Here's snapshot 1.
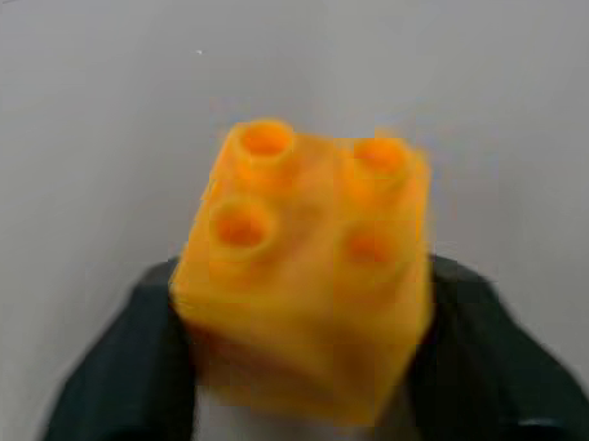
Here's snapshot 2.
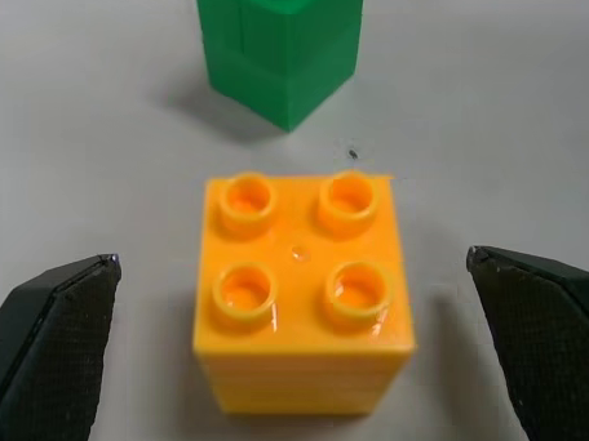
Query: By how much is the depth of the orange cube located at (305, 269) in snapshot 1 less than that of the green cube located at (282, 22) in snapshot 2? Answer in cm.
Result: 4.3 cm
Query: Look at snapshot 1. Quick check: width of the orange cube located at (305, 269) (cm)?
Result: 3.5 cm
